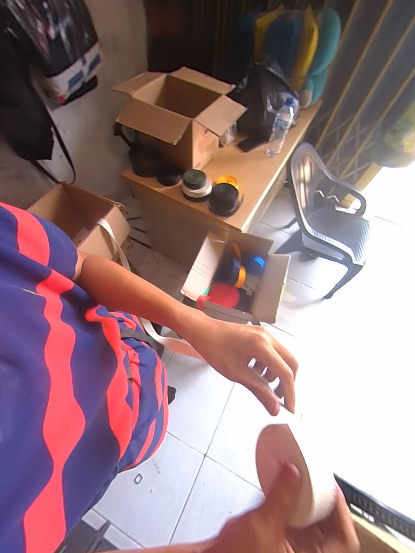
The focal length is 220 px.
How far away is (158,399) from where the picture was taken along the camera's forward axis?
0.455 metres

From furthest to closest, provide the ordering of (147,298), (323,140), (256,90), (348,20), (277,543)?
1. (323,140)
2. (348,20)
3. (256,90)
4. (147,298)
5. (277,543)

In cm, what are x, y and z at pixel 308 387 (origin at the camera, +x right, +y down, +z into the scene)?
(64.9, 71.7, 139.3)

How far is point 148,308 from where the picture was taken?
11.65 inches

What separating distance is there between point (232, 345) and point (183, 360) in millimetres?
1124

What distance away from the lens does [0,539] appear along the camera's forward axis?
0.480 feet

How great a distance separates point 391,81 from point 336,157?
19.24 inches

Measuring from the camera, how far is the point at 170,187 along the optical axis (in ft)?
3.008

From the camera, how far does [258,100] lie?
102.1cm

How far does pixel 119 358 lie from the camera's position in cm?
32.2

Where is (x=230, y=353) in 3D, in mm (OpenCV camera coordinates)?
(25, 85, 239)

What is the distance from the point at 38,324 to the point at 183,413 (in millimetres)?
1264

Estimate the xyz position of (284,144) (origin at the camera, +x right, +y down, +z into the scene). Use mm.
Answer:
(374, -641, 1052)

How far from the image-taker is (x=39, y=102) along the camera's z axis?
34.55 inches

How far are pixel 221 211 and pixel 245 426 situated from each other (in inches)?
43.78

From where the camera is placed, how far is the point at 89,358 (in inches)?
10.87

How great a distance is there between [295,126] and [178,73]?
1.984 ft

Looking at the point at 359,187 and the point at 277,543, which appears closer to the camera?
the point at 277,543

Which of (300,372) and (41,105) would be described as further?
(300,372)

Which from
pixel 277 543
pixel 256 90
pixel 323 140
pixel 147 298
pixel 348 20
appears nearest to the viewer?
pixel 277 543

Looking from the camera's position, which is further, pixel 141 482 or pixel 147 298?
pixel 141 482

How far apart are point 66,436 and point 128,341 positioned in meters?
0.227

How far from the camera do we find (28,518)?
164 mm
